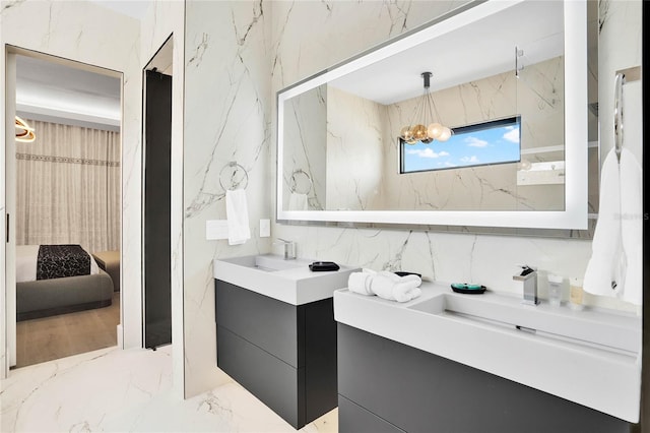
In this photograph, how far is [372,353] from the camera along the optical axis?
4.22 feet

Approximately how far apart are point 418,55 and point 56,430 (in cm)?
263

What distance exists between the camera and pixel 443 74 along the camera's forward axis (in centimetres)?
148

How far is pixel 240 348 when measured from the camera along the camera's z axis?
6.50ft

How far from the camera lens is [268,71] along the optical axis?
8.08 feet

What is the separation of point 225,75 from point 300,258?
130cm

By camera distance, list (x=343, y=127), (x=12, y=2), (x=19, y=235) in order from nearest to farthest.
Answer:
(x=343, y=127)
(x=12, y=2)
(x=19, y=235)

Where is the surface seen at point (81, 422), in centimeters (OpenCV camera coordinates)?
(-133, 112, 185)

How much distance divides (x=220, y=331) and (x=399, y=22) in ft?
6.70

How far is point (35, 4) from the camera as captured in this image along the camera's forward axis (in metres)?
2.48

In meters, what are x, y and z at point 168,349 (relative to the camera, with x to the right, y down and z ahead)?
(-1.34, 1.13, 2.90)

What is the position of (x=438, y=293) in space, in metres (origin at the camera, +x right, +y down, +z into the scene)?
(0.45, 0.30, 1.35)

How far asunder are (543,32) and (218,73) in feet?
5.90

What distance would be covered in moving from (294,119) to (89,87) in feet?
12.2

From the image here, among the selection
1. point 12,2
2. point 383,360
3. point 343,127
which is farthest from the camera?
point 12,2

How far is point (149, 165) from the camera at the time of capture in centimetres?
291

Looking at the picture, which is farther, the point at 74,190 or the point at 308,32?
the point at 74,190

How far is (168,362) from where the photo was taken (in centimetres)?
264

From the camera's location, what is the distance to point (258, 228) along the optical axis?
242cm

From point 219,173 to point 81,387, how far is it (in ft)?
5.46

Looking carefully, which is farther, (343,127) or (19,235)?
(19,235)

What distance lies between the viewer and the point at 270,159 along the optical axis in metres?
2.48

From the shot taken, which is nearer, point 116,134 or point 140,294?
point 140,294
